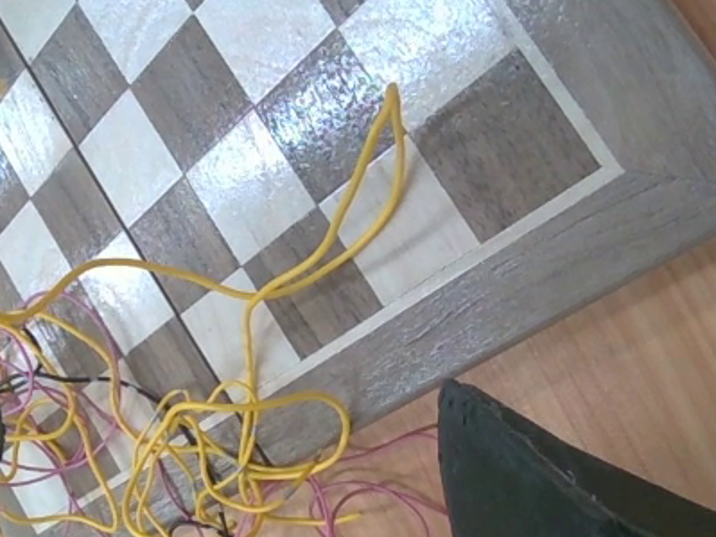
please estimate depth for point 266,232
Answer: 20.6 centimeters
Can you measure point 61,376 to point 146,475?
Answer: 4.5 centimeters
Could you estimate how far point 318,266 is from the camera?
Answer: 20.1 centimeters
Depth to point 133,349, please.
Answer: 23.5 centimeters
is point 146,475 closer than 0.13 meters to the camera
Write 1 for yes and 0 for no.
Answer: 0
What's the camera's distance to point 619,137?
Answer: 16.6 centimeters
